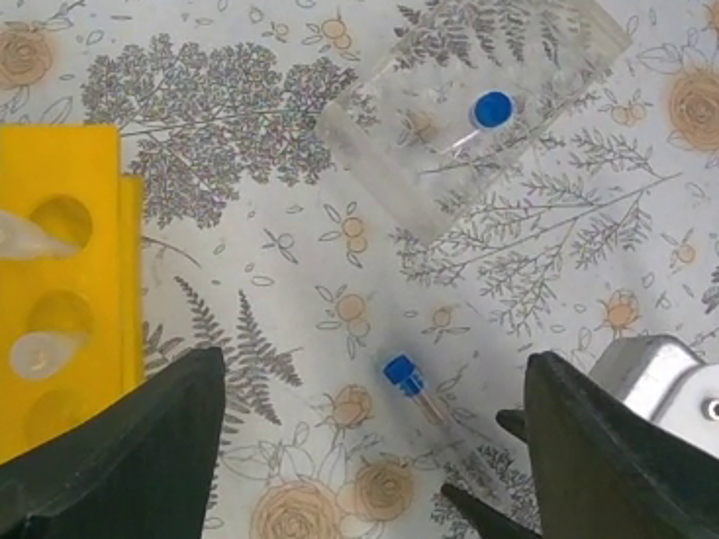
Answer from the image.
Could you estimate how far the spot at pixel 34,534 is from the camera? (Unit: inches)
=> 2.9
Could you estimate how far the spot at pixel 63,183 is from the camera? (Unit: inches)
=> 11.0
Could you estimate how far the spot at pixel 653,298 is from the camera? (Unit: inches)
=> 16.2
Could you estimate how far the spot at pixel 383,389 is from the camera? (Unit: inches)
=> 15.0
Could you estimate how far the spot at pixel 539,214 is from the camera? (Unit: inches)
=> 16.0
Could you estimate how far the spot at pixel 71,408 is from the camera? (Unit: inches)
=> 10.7
